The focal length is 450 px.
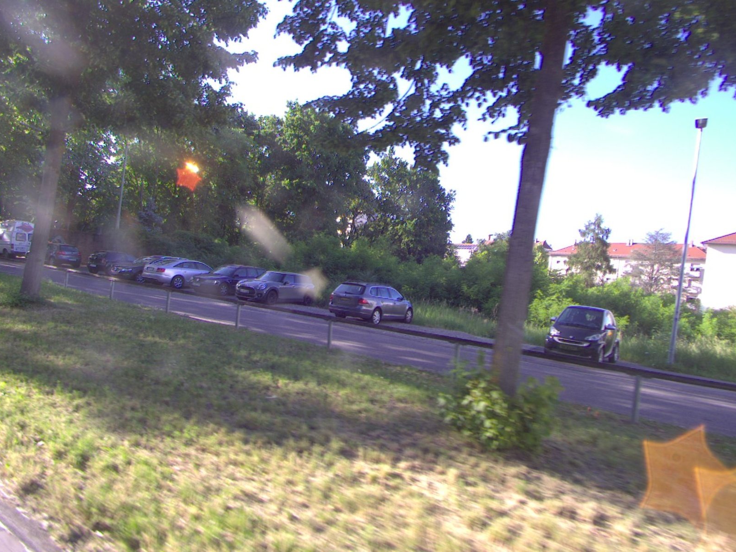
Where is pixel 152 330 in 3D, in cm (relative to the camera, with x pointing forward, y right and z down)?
(841, -402, 97)

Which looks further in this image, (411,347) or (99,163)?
(99,163)

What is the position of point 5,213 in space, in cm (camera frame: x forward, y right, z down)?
(4238, -3385, -563)

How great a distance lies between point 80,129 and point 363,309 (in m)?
9.66

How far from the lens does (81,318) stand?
8905 mm

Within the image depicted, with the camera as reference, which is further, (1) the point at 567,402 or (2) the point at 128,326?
(2) the point at 128,326

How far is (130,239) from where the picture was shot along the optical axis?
32104 mm

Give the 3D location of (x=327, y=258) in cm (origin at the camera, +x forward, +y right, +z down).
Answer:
(2947, -264, -110)

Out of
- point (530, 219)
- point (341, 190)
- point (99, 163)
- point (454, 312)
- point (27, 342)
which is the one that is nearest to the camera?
point (530, 219)

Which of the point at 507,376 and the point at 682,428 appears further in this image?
the point at 682,428

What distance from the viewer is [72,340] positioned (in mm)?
6860

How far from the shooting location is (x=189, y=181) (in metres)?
48.3

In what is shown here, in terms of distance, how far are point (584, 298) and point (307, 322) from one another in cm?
1778

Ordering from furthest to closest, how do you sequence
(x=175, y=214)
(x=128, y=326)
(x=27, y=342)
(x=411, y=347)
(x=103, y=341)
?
(x=175, y=214), (x=411, y=347), (x=128, y=326), (x=103, y=341), (x=27, y=342)

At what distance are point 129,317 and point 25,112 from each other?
15.1ft

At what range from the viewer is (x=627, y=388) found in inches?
377

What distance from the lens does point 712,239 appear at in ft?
204

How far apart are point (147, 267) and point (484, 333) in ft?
52.9

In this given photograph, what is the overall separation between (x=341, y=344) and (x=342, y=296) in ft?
18.3

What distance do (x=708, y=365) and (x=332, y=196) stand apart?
43360mm

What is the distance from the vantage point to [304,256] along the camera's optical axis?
30388 millimetres

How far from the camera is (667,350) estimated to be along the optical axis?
14365 mm

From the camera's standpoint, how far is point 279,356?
7.43 m
